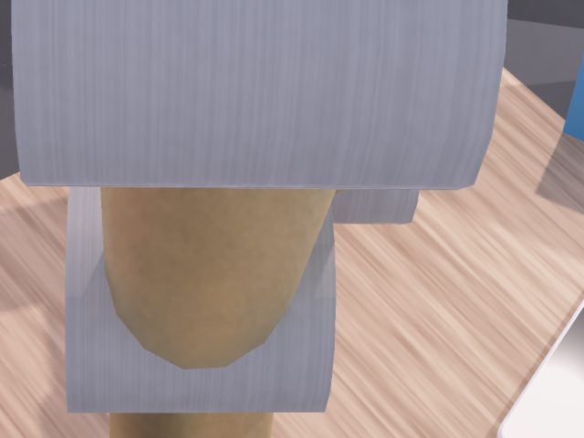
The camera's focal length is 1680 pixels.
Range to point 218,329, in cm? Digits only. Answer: 43.0
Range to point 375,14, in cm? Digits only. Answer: 25.9
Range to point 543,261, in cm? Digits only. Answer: 78.0
